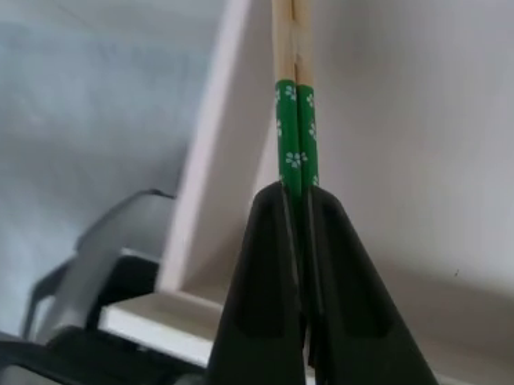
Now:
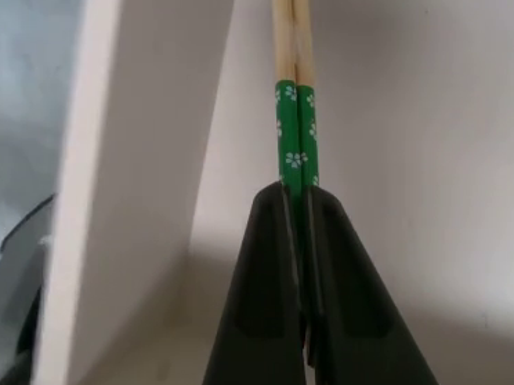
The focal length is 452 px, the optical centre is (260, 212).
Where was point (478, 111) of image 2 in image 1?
[447, 130]
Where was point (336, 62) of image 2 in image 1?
[353, 97]
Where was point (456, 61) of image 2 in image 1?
[432, 98]
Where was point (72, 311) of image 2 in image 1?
[190, 230]
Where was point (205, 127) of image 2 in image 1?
[262, 138]
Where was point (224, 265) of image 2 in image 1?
hidden
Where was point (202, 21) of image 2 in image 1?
[268, 67]
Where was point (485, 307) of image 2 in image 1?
[455, 265]
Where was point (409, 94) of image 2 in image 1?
[402, 119]
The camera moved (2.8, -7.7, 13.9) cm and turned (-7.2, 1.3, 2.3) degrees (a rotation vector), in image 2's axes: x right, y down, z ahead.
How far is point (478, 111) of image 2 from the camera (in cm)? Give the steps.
Match in image 1: (447, 130)
Lens distortion: small
With the camera's turn undone = (447, 130) rotated by (7.2, -1.3, -2.3) degrees = (436, 63)
Parallax in y = 63 − 111 = -48 px
Pixels from centre = 63 − 212 = -149 px
Depth = (focal length × move down − pixels from centre × move ahead) / parallax = (452 × (-7.7) − (-149) × 13.9) / (-48) = (-3480.4 − (-2071.1)) / (-48) = -1409.3 / (-48) = 29.4 cm
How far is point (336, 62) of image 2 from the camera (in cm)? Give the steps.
Match in image 1: (353, 97)
Lens distortion: small
With the camera's turn undone = (353, 97) rotated by (7.2, -1.3, -2.3) degrees = (340, 31)
Parallax in y = 31 − 62 = -31 px
Pixels from centre = 31 − 212 = -181 px
Depth = (focal length × move down − pixels from centre × move ahead) / parallax = (452 × (-7.7) − (-181) × 13.9) / (-31) = (-3480.4 − (-2515.9)) / (-31) = -964.5 / (-31) = 31.1 cm
